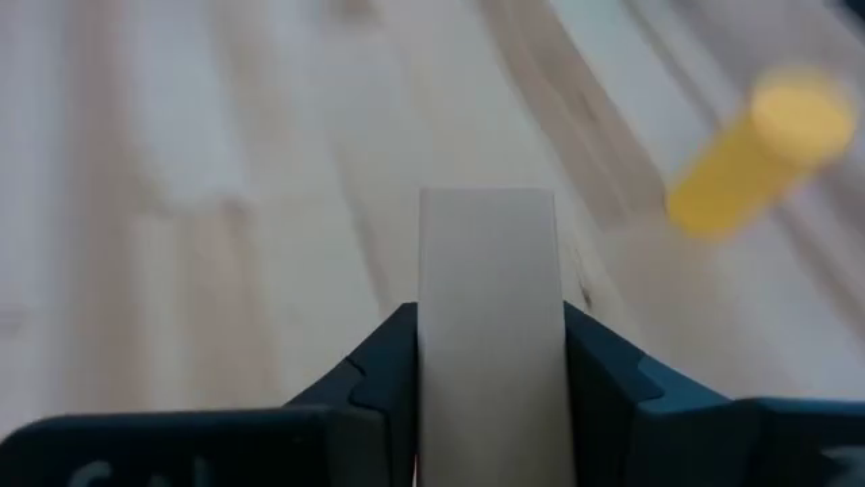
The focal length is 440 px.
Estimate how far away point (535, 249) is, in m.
0.090
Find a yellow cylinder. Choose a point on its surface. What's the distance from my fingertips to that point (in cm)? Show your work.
Where the fingertips would meet: pixel (477, 324), depth: about 11.0 cm
Yellow cylinder: pixel (788, 135), depth: about 12.6 cm
Forward = object depth - fingertip depth = 12.6 - 11.0 = 1.6 cm
Right of the fingertips: about 9.2 cm
Down from the fingertips: about -5.2 cm
Straight-line distance = sqrt(forward^2 + right^2 + down^2) = sqrt(1.6^2 + 9.2^2 + (-5.2)^2) = 10.7 cm
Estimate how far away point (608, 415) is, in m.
0.069
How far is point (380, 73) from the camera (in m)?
0.218
